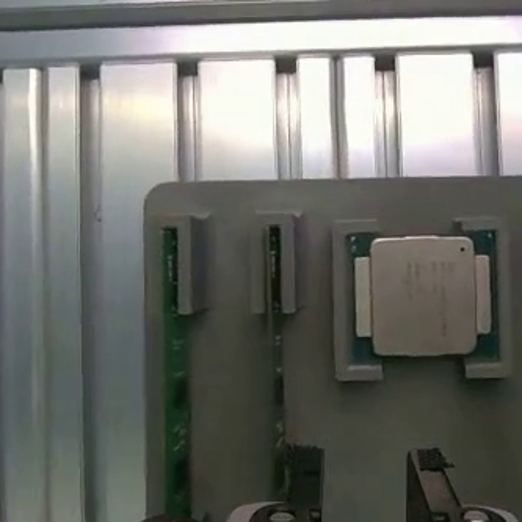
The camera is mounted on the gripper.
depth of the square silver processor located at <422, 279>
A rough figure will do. roughly 22 cm
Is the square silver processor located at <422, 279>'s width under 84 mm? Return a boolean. true
